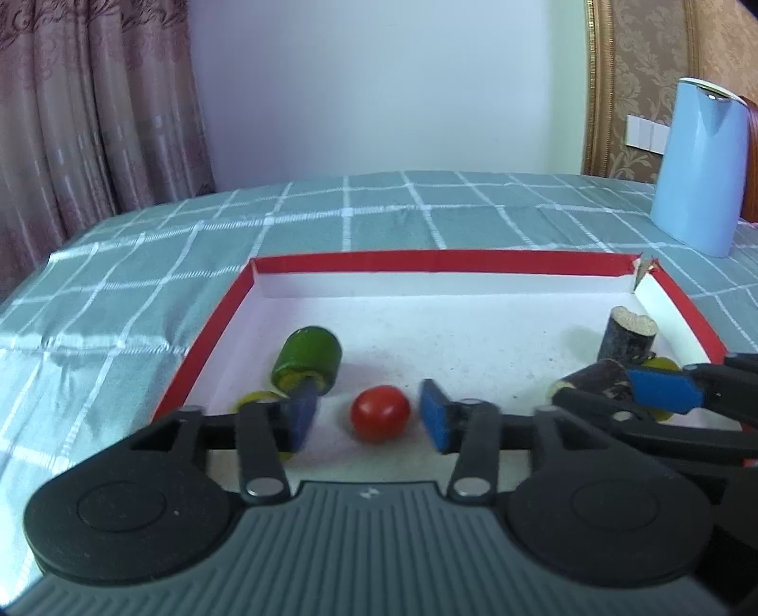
Can I get the width of the tomato at pixel column 380, row 412? I need it in millimetres. Answer in JSON. -> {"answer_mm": 29}
How far back from the lens is the tray at pixel column 441, row 268? I need it in millimetres. Answer in JSON. -> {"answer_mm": 245}
